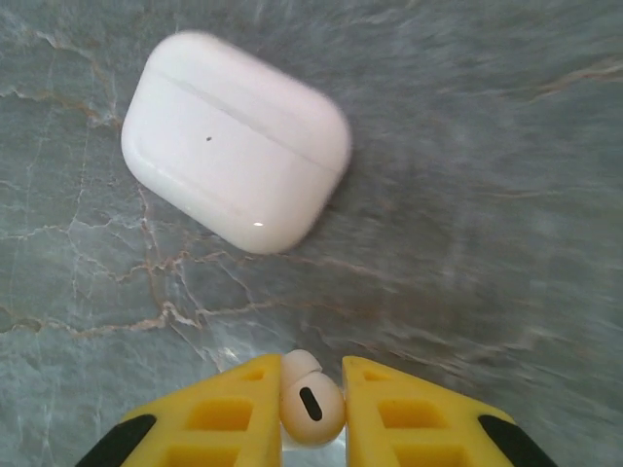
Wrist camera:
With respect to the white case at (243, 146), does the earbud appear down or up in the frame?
Down.
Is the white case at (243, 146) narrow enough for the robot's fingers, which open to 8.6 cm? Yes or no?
Yes.
